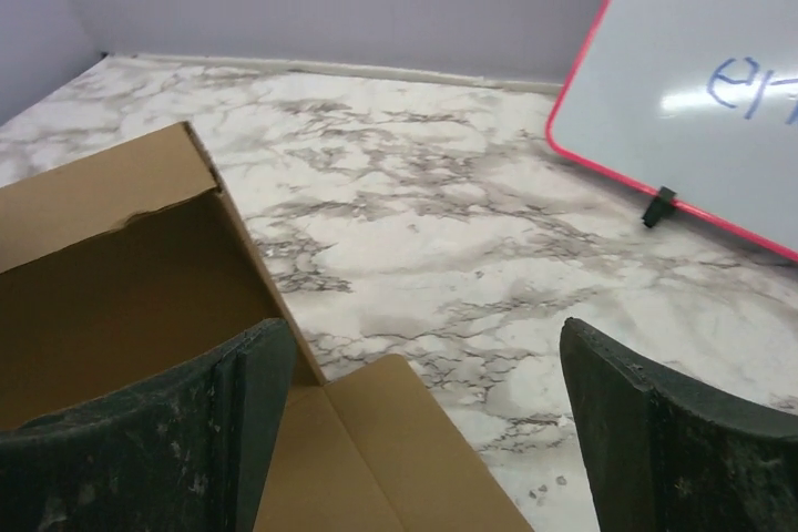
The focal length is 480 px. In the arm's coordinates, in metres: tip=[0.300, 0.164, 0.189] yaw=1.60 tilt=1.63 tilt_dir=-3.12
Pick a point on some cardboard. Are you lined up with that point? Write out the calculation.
Cardboard: pixel (116, 266)
Spot straight below the gripper: (457, 508)
Offset right in the image ≈ -0.136 m
Offset up in the image ≈ 0.052 m
Image right, in the arm's axes = (cos(yaw), sin(yaw)) = (cos(1.60), sin(1.60)) = (-0.029, 1.000)
Image up, in the arm's axes = (-sin(yaw), cos(yaw)) = (-1.000, -0.029)
Move = offset right * image right + offset up * image up = -0.136 * (-0.029, 1.000) + 0.052 * (-1.000, -0.029) = (-0.048, -0.138) m
Target = tip + move = (0.300, 0.164) + (-0.048, -0.138) = (0.252, 0.026) m
Length of the move = sqrt((-0.048)^2 + (-0.138)^2) = 0.146 m
Lined up (within 0.02 m)? 0.146 >= 0.02, so no
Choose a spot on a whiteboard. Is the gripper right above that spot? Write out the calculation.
Whiteboard: pixel (734, 100)
Spot straight below the gripper: (457, 508)
Offset right in the image ≈ 0.226 m
Offset up in the image ≈ 0.259 m
Image right, in the arm's axes = (cos(yaw), sin(yaw)) = (cos(1.60), sin(1.60)) = (-0.029, 1.000)
Image up, in the arm's axes = (-sin(yaw), cos(yaw)) = (-1.000, -0.029)
Move = offset right * image right + offset up * image up = 0.226 * (-0.029, 1.000) + 0.259 * (-1.000, -0.029) = (-0.266, 0.218) m
Target = tip + move = (0.300, 0.164) + (-0.266, 0.218) = (0.034, 0.382) m
Length of the move = sqrt((-0.266)^2 + 0.218^2) = 0.344 m
Lined up (within 0.02 m)? 0.344 >= 0.02, so no
